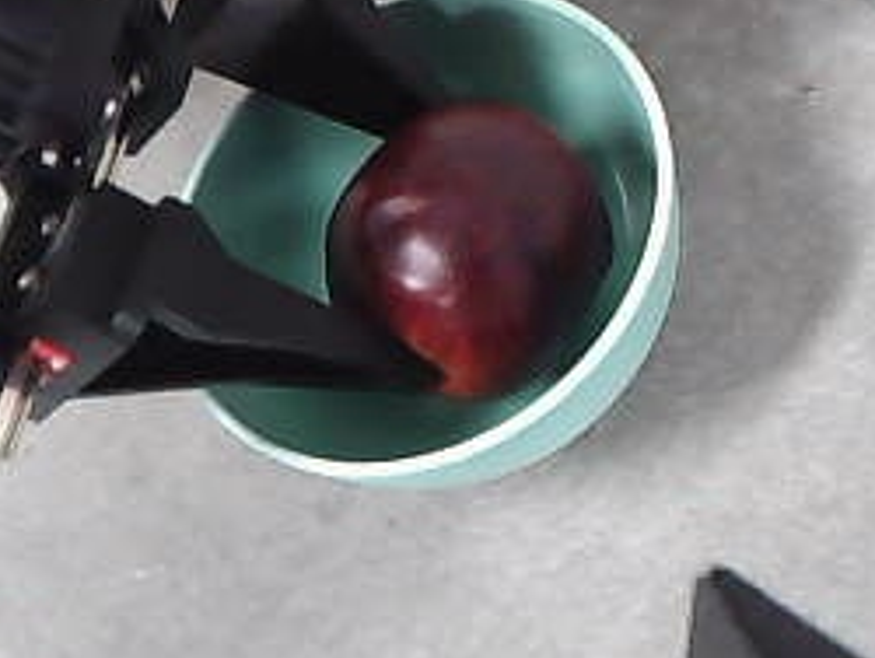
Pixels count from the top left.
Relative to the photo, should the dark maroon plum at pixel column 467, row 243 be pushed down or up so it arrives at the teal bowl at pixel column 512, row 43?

up

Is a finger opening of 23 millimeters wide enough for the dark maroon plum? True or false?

False.

